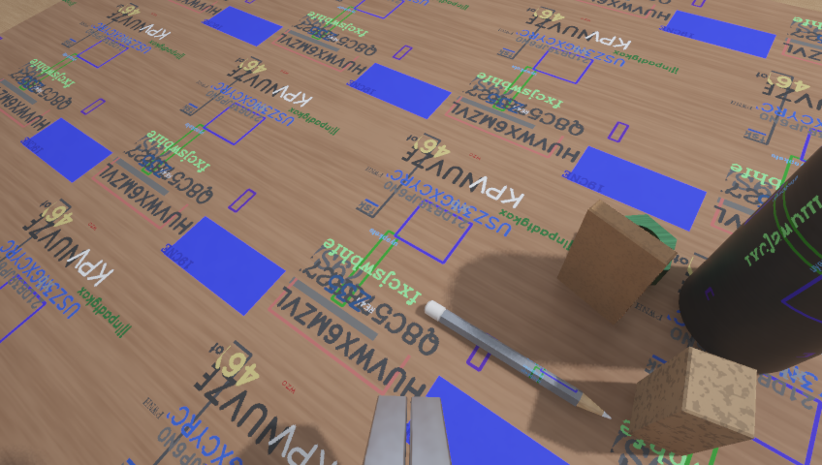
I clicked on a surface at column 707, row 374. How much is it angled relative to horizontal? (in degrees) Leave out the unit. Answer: 0
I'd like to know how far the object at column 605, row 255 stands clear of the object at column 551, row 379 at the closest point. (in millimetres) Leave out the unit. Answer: 38
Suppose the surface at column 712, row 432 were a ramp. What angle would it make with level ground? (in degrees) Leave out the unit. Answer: 90
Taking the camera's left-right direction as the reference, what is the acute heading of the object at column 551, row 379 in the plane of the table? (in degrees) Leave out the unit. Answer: 35
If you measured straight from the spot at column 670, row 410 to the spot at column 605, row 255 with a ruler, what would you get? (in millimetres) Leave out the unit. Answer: 61
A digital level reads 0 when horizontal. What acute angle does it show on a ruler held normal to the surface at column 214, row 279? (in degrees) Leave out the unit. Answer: 90
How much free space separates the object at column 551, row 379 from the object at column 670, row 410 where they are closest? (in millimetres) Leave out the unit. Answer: 8
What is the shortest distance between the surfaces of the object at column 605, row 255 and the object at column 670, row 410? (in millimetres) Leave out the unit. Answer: 27
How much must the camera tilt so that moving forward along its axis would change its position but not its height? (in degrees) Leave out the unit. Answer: 57
